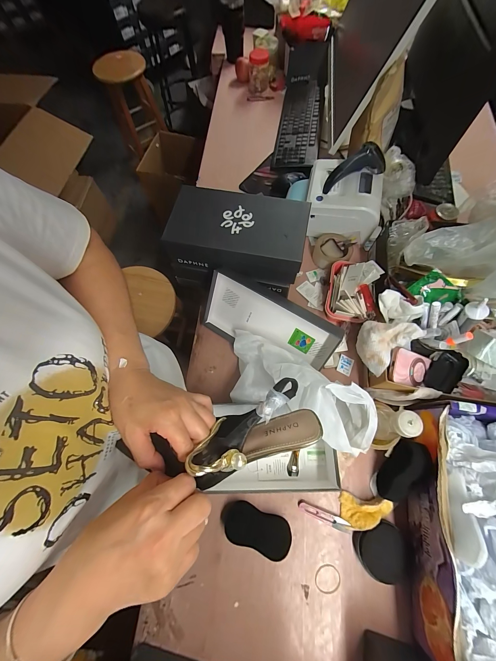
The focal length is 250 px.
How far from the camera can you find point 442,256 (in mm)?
511

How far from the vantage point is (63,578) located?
0.188 metres

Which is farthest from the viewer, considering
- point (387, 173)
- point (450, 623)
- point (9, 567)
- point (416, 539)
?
point (387, 173)

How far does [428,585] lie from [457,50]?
120.1cm

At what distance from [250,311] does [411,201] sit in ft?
1.951

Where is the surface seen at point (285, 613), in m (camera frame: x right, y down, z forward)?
(0.067, 0.512, 0.459)

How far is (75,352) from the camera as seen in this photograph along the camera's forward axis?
0.222 metres

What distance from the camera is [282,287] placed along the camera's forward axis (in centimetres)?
59.9

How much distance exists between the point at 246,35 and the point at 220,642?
176.2cm

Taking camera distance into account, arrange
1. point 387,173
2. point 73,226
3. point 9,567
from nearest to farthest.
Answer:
point 9,567, point 73,226, point 387,173

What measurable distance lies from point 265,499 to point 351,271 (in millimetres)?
548

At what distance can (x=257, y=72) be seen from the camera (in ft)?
2.962

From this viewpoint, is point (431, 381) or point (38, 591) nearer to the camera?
point (38, 591)

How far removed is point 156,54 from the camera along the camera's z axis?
5.060 ft

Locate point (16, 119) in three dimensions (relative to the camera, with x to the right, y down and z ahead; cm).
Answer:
(-98.4, -89.8, 107.9)

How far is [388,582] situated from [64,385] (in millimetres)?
608

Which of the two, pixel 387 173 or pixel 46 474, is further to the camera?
pixel 387 173

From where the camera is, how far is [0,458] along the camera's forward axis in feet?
0.598

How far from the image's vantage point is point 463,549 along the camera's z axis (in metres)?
0.368

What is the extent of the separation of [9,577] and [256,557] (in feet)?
1.455

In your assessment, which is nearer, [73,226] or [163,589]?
[163,589]

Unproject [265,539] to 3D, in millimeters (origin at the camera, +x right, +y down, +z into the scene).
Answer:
(34, 400, 484)

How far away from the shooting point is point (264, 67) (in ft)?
2.953
